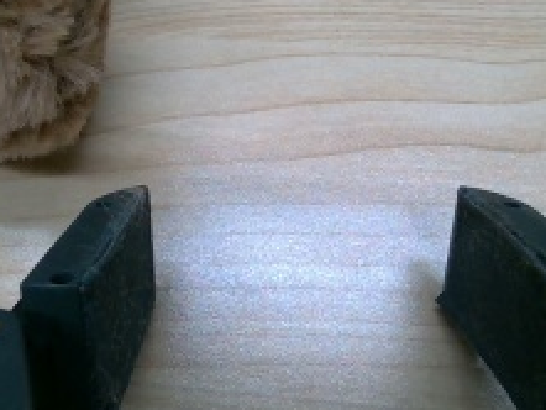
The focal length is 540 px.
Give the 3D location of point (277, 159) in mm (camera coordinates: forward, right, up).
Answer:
(124, 1, 10)

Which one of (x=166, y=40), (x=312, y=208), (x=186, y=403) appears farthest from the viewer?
(x=166, y=40)

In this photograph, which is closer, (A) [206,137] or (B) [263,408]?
(B) [263,408]

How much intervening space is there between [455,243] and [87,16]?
0.073 m

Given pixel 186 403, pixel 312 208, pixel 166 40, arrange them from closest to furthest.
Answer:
pixel 186 403, pixel 312 208, pixel 166 40

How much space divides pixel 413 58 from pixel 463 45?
1.5 cm

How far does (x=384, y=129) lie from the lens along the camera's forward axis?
0.129 meters

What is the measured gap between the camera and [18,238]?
111 millimetres

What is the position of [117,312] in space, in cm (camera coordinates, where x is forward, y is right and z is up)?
(7.4, -2.2, -1.5)

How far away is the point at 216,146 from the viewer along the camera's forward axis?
12.5cm

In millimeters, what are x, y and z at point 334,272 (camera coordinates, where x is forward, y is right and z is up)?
(111, 13, -14)

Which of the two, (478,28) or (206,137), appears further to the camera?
(478,28)

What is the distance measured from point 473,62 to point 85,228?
0.359ft

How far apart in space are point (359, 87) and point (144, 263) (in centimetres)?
7.5

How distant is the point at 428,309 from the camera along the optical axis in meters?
0.107

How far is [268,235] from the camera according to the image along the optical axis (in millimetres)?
114

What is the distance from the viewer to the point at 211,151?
0.407 feet

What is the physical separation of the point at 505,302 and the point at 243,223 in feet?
0.183

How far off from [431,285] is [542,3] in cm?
9.6

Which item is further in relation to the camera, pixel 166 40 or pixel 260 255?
pixel 166 40

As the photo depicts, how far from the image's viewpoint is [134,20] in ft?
0.472

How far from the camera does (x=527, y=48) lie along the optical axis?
0.473 feet

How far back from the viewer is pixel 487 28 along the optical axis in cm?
14.7
